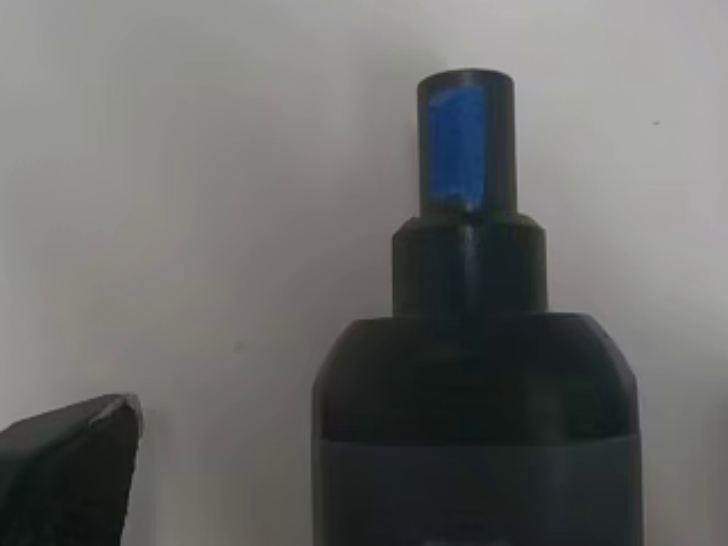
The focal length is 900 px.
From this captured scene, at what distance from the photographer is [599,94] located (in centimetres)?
10.6

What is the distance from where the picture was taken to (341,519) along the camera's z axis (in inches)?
3.25

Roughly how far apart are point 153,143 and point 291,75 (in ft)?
0.064

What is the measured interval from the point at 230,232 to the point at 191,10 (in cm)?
2.9

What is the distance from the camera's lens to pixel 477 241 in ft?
0.282

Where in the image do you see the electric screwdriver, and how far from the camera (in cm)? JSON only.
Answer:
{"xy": [475, 540], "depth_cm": 7.7}

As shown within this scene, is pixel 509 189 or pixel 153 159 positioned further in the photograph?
pixel 153 159

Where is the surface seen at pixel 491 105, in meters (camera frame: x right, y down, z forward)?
(0.012, -0.016, 0.087)

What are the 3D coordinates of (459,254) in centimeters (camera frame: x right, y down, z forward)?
(0.9, -0.2, 8.6)

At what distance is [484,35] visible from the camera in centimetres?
10.9

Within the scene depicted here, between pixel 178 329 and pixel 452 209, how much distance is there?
0.042 m

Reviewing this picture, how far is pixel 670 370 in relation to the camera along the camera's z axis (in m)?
0.103

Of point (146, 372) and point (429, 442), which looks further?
point (146, 372)

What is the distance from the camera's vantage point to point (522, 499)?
77mm

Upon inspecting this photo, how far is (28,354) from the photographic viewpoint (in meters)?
0.115

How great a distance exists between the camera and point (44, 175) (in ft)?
0.384
